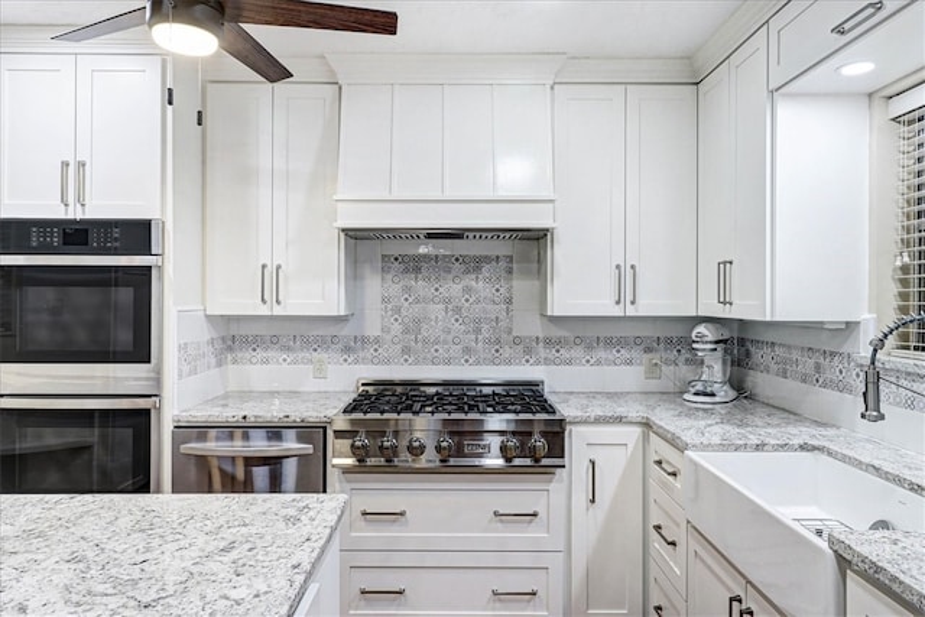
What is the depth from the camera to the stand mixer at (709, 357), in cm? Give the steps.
Edges: (711, 322), (711, 404)
Actual size across the view ≈ 37.4 cm
Size in pixels = 404 - 322 = 82 px
Focal length ≈ 590 px
Distance = focal length · actual size / size in pixels = 590 · 37.4 / 82 = 269.1 cm
